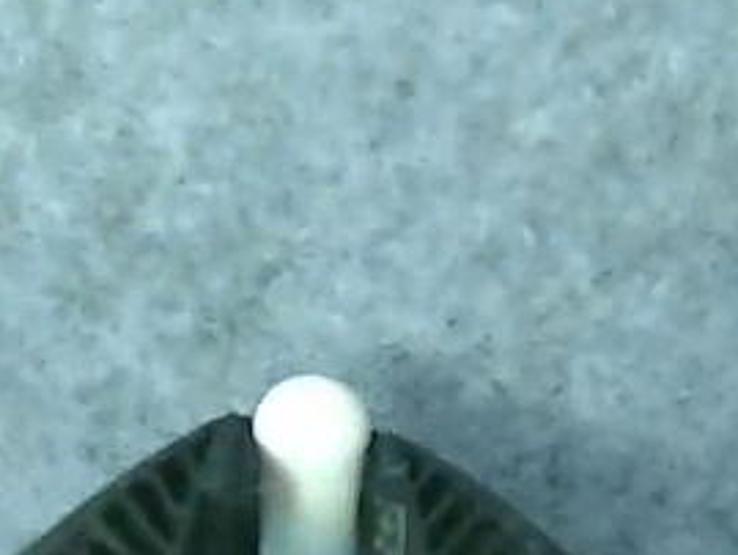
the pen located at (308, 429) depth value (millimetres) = 122
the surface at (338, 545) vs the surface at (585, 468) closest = surface at (338, 545)
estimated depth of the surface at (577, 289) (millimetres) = 142
